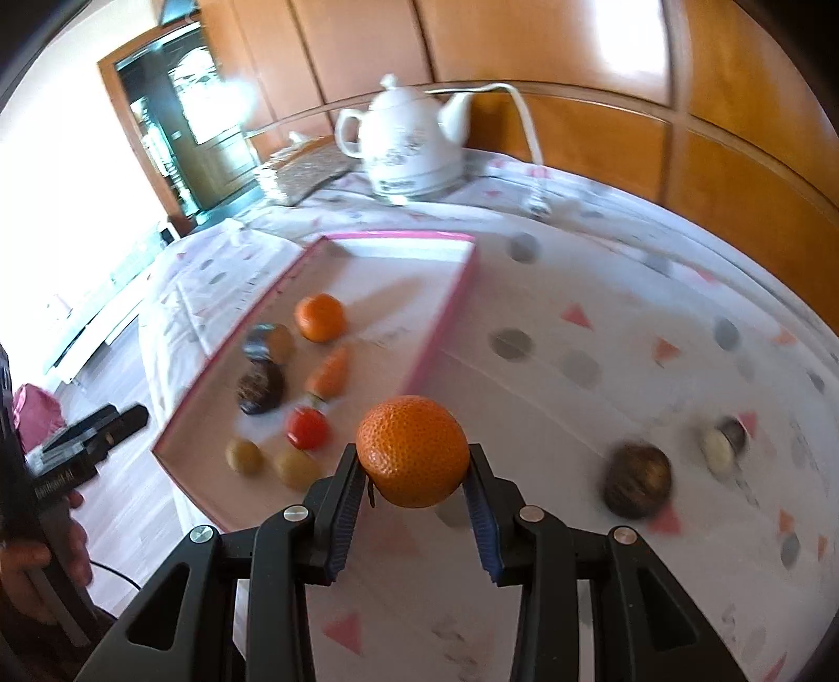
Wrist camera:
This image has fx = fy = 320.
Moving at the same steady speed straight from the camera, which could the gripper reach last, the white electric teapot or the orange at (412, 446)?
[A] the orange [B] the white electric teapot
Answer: B
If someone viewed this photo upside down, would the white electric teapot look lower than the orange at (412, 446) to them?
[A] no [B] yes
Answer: B
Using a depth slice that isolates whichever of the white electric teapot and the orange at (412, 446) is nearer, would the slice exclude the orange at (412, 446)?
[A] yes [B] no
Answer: B
